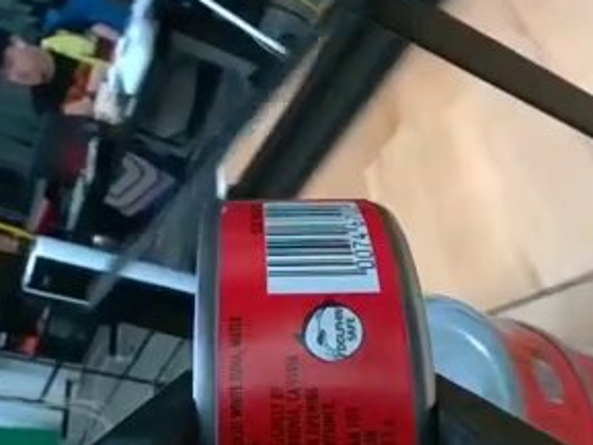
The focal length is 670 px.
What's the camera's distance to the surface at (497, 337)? about 16.6 centimeters
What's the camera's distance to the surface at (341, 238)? about 10.1 centimeters
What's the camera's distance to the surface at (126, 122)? about 193.3 centimeters
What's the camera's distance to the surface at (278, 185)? about 55.3 centimeters
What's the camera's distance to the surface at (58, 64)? about 250.7 centimeters
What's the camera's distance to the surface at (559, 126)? about 31.6 centimeters
